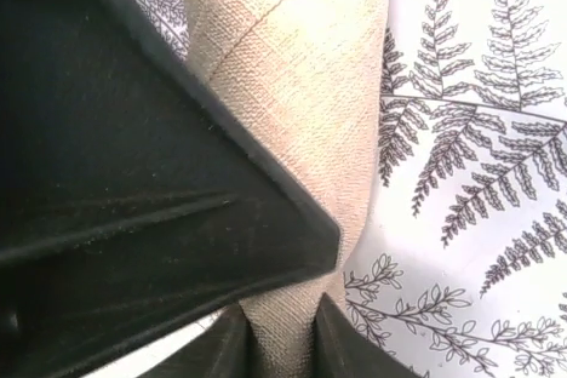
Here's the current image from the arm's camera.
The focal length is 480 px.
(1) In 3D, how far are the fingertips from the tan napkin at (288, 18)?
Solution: 8.1 centimetres
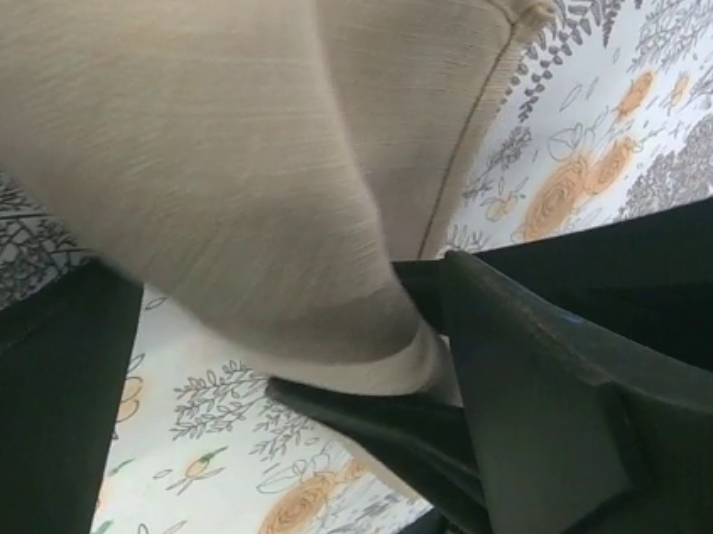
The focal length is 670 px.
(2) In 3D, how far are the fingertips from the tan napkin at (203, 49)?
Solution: 6.0 centimetres
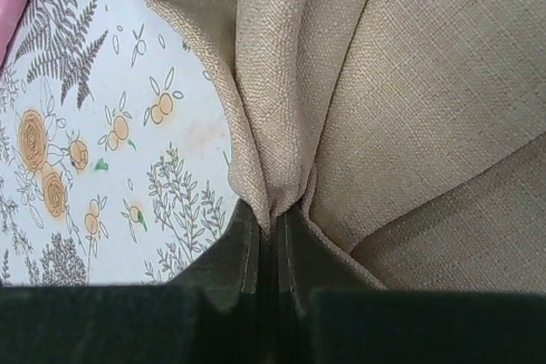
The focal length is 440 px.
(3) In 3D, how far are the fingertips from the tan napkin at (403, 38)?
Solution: 6.9 centimetres
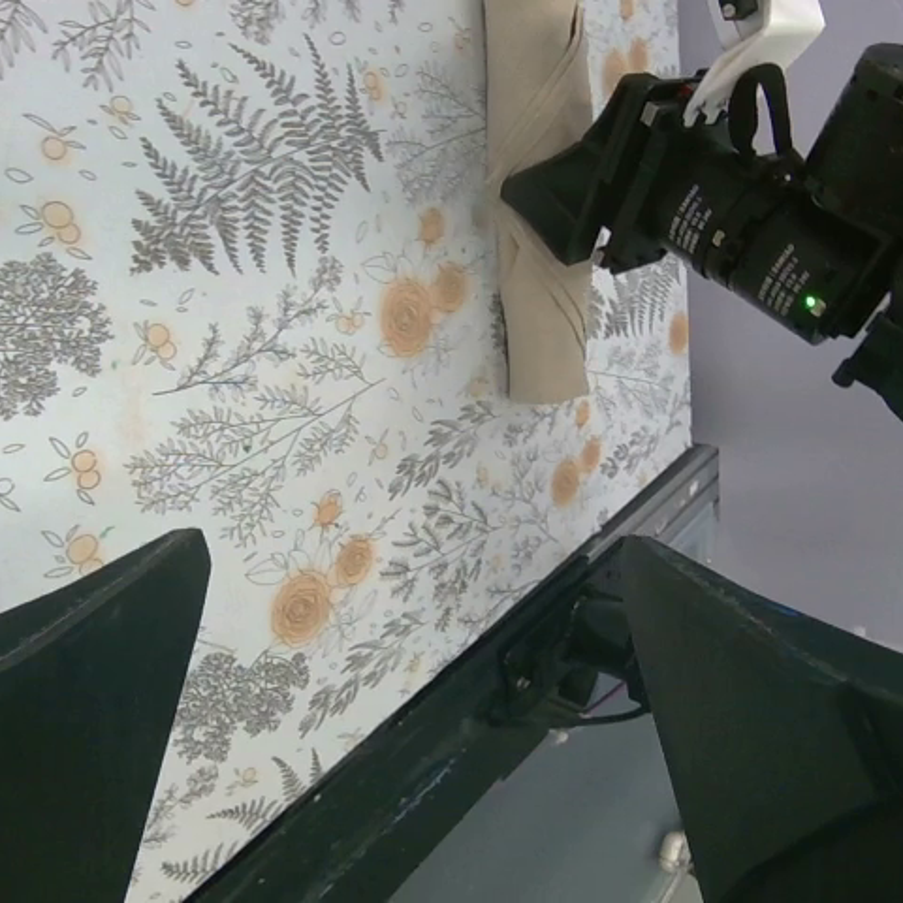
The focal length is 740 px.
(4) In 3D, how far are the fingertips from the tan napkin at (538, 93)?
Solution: 36.3 centimetres
